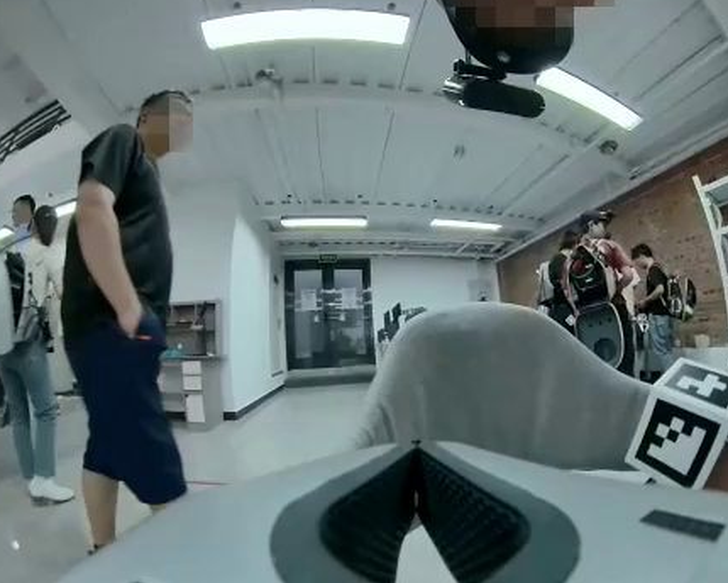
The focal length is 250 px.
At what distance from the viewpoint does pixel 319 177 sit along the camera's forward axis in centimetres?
323.8

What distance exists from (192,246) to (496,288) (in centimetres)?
504.3

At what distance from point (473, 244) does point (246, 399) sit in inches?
175.43

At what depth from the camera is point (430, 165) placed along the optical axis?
9.810 feet

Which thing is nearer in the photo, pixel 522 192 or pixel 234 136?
pixel 234 136

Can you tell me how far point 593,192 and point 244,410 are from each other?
5.61 m

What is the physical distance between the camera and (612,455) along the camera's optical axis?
20.6 centimetres

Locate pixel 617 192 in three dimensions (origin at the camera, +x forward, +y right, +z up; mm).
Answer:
(2331, 3315, 1461)

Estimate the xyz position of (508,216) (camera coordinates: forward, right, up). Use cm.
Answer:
(401.5, 252.4, 140.5)

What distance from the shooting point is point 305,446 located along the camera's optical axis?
1894 mm

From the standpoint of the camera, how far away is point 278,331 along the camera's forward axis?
446.2 cm

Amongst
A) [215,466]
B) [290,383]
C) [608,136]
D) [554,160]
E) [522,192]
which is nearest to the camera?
[215,466]

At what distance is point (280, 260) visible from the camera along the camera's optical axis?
4.75 meters

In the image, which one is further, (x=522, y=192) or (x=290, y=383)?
(x=290, y=383)

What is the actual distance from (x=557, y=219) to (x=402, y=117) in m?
3.18

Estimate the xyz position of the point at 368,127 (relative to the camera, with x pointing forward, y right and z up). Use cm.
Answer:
(243.2, -0.4, 168.4)

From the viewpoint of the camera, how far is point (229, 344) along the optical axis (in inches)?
105.60

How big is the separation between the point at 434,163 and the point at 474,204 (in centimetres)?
131.3

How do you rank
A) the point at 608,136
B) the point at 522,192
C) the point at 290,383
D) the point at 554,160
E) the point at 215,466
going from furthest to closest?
the point at 290,383 → the point at 522,192 → the point at 554,160 → the point at 608,136 → the point at 215,466

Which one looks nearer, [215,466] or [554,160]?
[215,466]

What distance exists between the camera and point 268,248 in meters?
4.33

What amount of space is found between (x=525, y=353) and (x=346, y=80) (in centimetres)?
246.6

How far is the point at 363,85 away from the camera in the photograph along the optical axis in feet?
6.27
